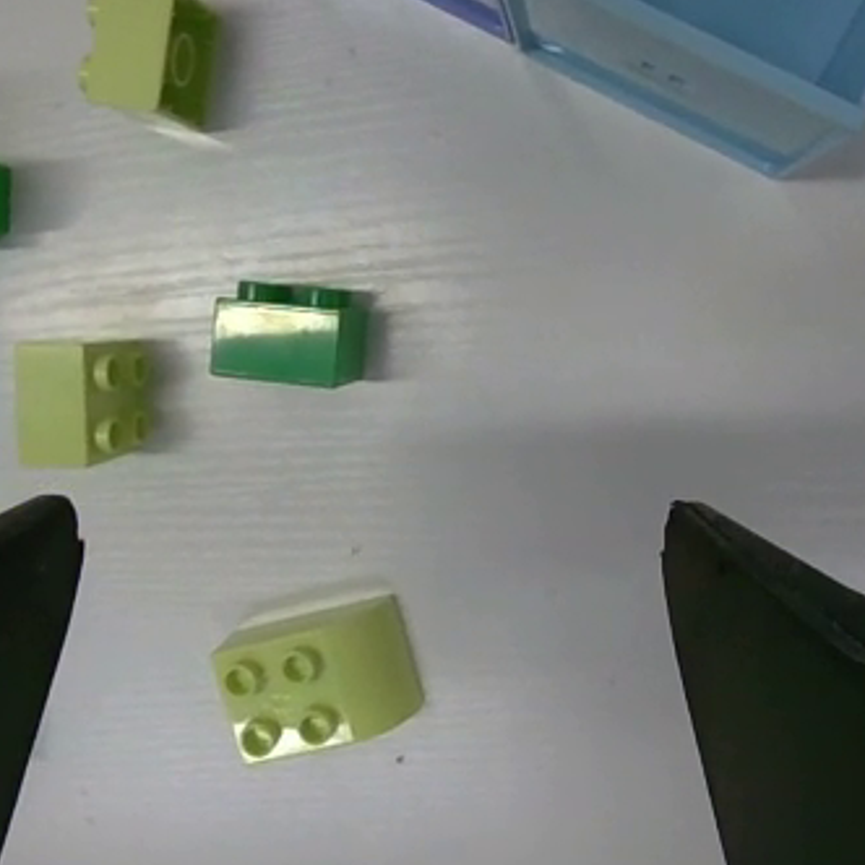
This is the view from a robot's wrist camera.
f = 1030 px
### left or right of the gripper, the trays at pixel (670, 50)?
The answer is right.

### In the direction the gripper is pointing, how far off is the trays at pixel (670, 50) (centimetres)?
9.1 cm ahead.

